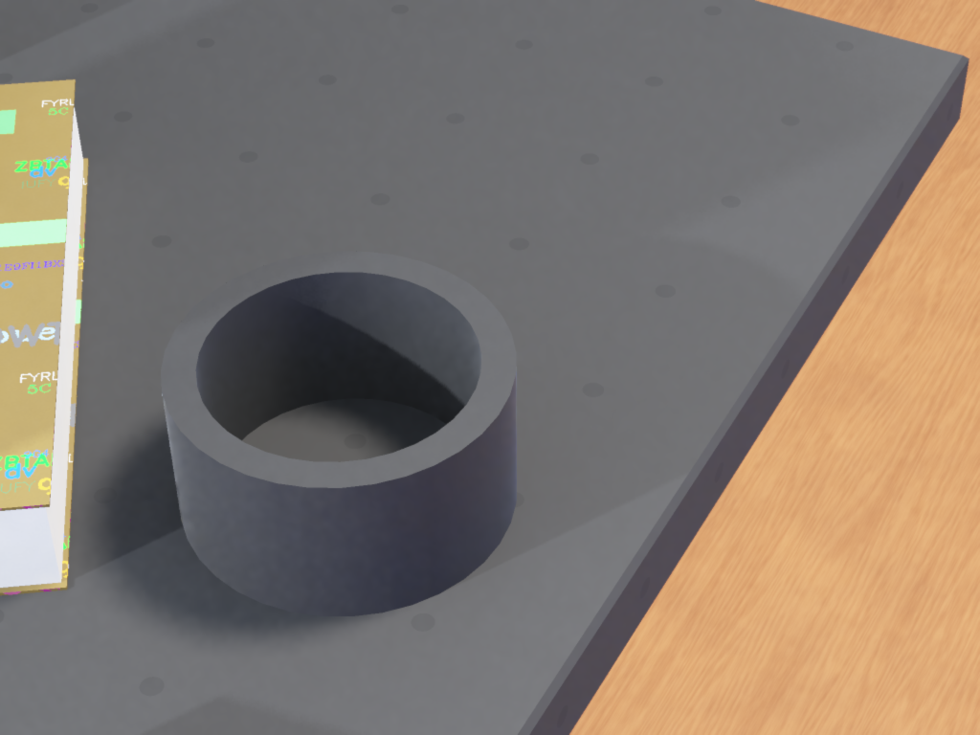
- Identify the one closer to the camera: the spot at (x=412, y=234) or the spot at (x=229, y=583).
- The spot at (x=229, y=583).
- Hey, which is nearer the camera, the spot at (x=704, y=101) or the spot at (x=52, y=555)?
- The spot at (x=52, y=555).
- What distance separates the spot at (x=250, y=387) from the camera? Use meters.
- About 0.615 m.
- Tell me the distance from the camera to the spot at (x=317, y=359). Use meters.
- About 0.623 m.
